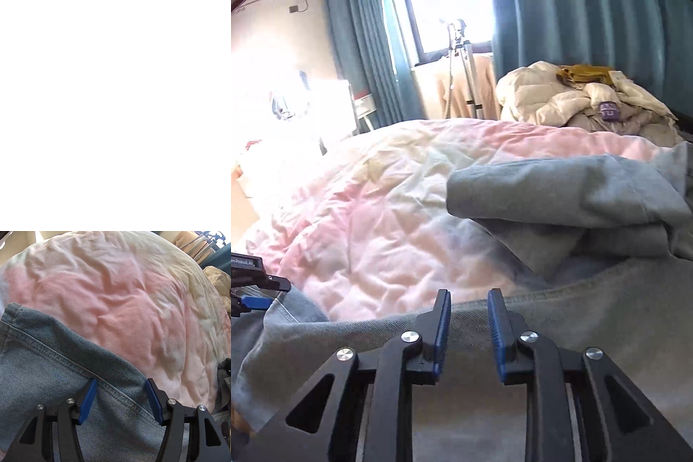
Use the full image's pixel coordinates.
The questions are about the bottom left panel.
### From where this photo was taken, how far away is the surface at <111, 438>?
9.1 centimetres

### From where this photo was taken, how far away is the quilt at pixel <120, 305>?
13.2 centimetres

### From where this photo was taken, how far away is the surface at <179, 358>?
14.4 centimetres

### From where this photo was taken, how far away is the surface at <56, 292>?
10.7 centimetres

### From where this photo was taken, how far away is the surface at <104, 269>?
13.5 centimetres

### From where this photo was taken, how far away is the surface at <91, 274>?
12.9 centimetres

